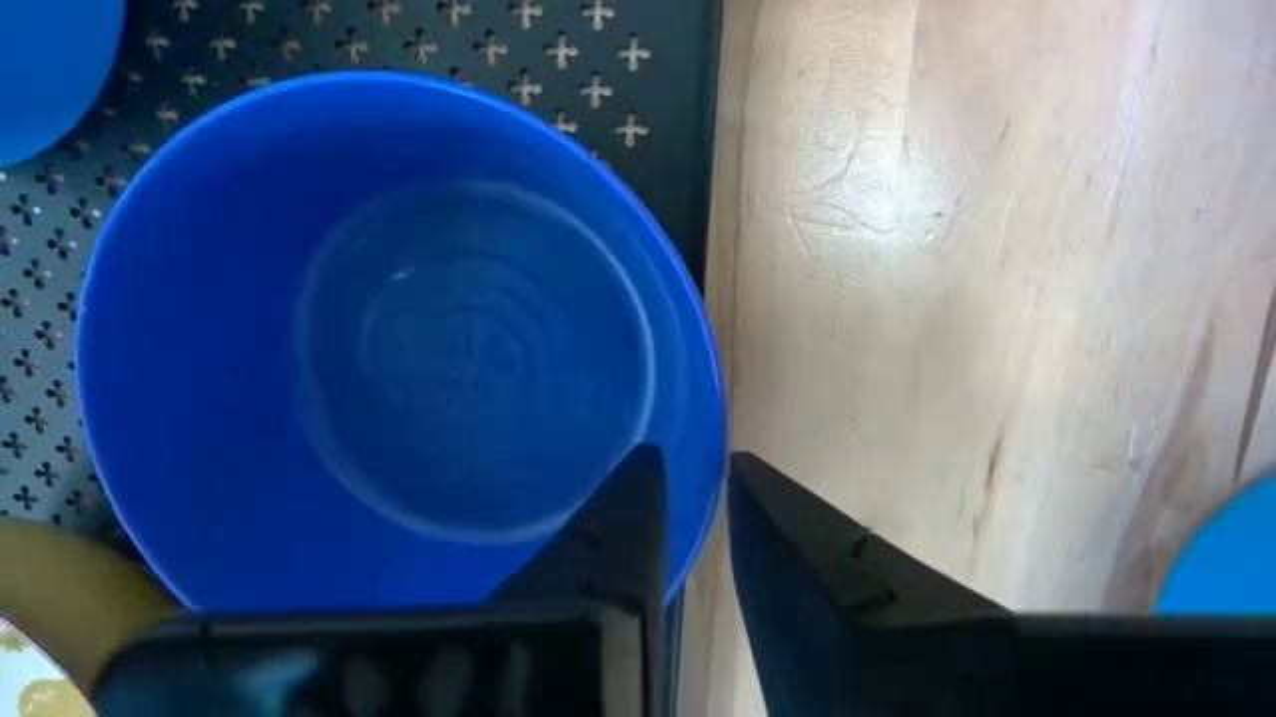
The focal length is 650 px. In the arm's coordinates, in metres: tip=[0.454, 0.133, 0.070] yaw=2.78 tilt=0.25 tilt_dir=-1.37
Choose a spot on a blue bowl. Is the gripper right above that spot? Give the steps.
Blue bowl: pixel (391, 339)
Spot straight below the gripper: (706, 458)
Gap right in the image ≈ -0.079 m
Gap up in the image ≈ 0.018 m
Image right, in the arm's axes = (cos(yaw), sin(yaw)) = (cos(2.78), sin(2.78)) = (-0.935, 0.354)
Image up, in the arm's axes = (-sin(yaw), cos(yaw)) = (-0.354, -0.935)
Move = gap right × image right + gap up × image up = -0.079 × (-0.935, 0.354) + 0.018 × (-0.354, -0.935) = (0.067, -0.045) m
Target = tip + move = (0.454, 0.133) + (0.067, -0.045) = (0.521, 0.088) m
Length of the move = √(0.067² + (-0.045)²) = 0.081 m
Lined up (within 0.02 m)? 0.081 ≥ 0.02, so no
